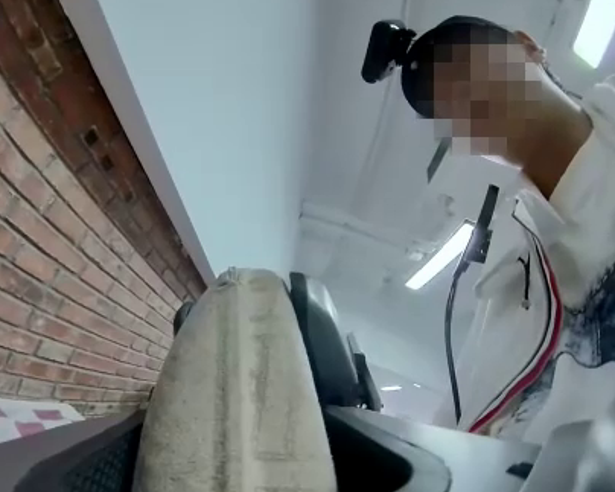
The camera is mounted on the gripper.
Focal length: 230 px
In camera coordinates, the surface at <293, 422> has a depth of 3 inches.
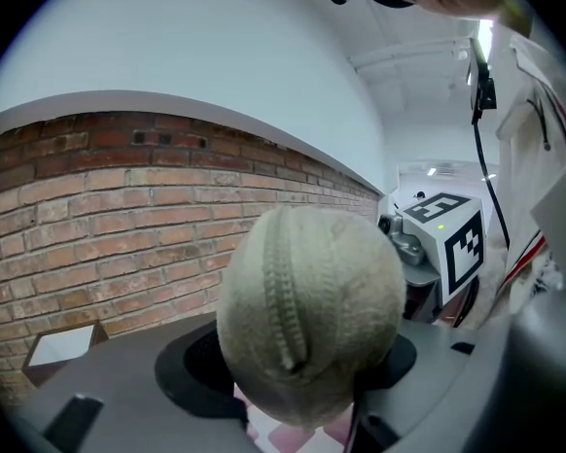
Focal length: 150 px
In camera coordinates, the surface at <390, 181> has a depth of 86 inches.
